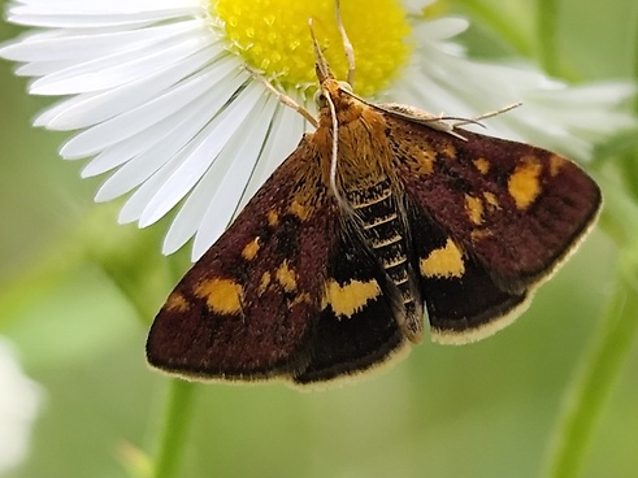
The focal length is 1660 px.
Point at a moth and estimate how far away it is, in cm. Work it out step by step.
Location: (373, 246)
Opposite edges: (147, 343), (580, 168)
Apparent span = sqrt((580 - 147)^2 + (343 - 168)^2) = 467 px
Physical span: about 1.6 cm
Depth = focal length * physical span / apparent span = 1660 * 1.6 / 467 = 5.7 cm
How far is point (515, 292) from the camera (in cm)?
5.6
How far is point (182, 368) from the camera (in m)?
0.05
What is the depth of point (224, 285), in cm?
5.5
